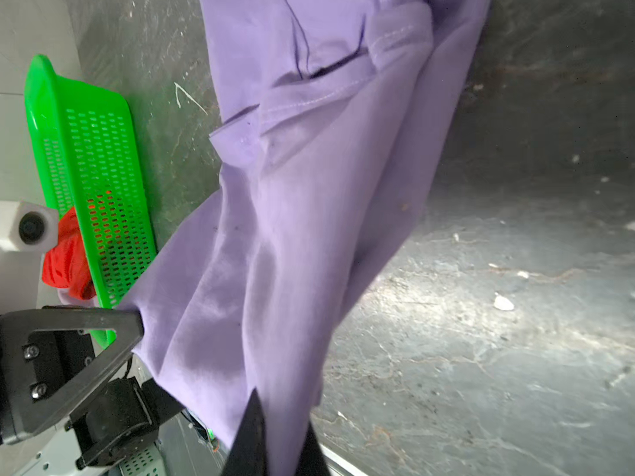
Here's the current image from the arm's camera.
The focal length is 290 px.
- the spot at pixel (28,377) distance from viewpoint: 6 inches
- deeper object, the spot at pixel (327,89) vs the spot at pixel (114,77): the spot at pixel (114,77)
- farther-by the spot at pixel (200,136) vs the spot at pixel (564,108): 6 inches
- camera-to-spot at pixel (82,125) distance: 13 inches
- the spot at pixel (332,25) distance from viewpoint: 7 inches
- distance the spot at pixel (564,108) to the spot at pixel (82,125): 17 inches
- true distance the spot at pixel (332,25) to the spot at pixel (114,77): 16 inches
